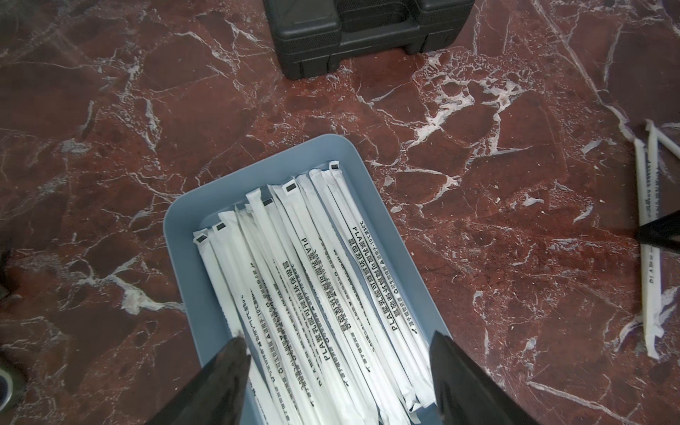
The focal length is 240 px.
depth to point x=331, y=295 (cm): 22.8
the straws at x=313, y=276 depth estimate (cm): 23.3
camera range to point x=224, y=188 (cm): 23.0
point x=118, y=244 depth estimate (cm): 24.2
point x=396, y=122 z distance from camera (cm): 29.0
